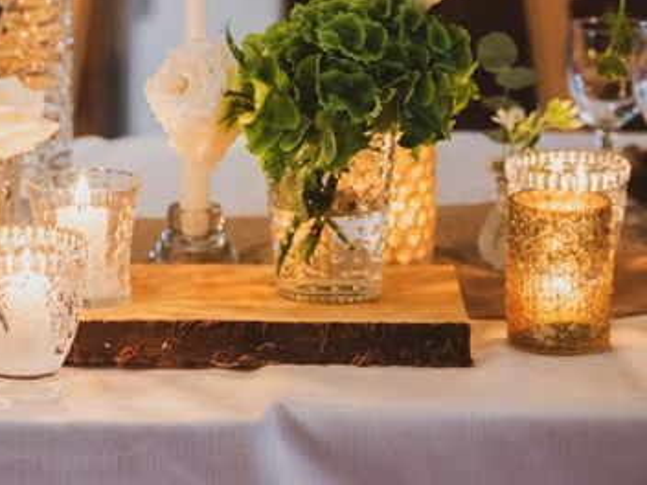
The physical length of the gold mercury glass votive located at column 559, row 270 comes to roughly 0.3 ft.
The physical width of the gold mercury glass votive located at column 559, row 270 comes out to 0.2 ft.
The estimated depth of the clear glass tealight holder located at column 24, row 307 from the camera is 6.4 ft.
